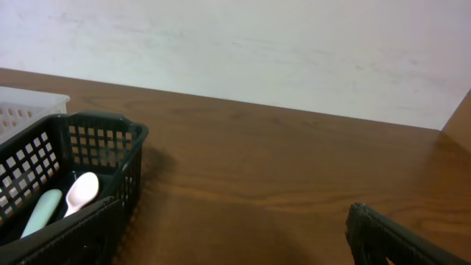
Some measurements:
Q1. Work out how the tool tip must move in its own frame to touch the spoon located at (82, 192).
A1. Left 18.4 centimetres, then down 11.6 centimetres, then forward 15.8 centimetres

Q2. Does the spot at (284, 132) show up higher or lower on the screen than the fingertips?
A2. Higher

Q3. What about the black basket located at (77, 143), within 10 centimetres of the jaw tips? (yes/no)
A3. No

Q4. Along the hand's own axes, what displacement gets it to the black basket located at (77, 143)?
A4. Left 20.5 centimetres, then down 7.2 centimetres, then forward 20.1 centimetres

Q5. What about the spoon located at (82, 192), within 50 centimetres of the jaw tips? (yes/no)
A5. Yes

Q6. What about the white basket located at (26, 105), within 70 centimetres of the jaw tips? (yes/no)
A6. Yes

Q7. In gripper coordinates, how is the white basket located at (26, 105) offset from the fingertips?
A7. Left 28.2 centimetres, then down 3.0 centimetres, then forward 23.2 centimetres

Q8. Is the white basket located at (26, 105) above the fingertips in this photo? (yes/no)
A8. Yes

